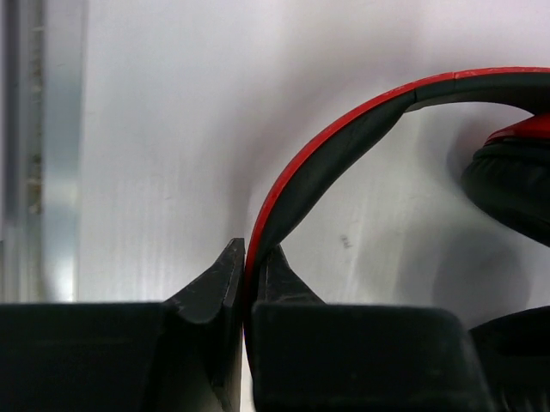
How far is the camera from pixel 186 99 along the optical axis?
15.9cm

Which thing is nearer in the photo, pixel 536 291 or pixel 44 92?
pixel 44 92

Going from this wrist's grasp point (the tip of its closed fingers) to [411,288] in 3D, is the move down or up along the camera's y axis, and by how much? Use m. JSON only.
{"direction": "down", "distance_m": 0.027}

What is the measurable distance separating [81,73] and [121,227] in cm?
7.6

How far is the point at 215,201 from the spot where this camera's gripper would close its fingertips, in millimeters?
35

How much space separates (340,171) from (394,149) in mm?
67

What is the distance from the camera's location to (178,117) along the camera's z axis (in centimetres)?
16.0

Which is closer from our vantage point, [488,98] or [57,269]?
[488,98]

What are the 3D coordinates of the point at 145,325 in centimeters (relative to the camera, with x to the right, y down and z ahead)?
(-1.3, 1.3, 3.6)

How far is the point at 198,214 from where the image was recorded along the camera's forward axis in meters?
0.169

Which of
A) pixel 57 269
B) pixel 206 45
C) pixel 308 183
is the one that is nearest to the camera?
pixel 308 183

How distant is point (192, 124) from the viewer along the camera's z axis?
0.161 m

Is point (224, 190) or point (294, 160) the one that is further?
point (224, 190)

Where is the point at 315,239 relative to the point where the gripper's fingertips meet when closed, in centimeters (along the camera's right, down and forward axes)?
(3.0, -0.1, 2.7)

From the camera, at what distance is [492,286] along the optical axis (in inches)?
7.43

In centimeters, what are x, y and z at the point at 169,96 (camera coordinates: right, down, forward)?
(-4.7, -5.3, 15.8)

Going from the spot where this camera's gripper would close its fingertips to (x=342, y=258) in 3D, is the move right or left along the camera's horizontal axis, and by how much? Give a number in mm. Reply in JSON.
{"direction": "right", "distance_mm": 45}

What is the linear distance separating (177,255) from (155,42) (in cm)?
10.2

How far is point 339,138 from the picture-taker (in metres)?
0.114

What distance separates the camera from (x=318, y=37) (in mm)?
159

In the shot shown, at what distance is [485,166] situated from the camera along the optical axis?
0.436ft

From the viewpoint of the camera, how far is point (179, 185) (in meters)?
0.166

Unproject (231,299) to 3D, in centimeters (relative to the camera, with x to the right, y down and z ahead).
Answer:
(-0.9, 2.2, 8.4)

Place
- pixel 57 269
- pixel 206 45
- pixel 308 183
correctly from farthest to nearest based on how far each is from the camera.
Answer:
1. pixel 57 269
2. pixel 206 45
3. pixel 308 183

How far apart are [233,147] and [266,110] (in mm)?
24

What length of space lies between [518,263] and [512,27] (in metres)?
0.124

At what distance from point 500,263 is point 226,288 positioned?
0.171 meters
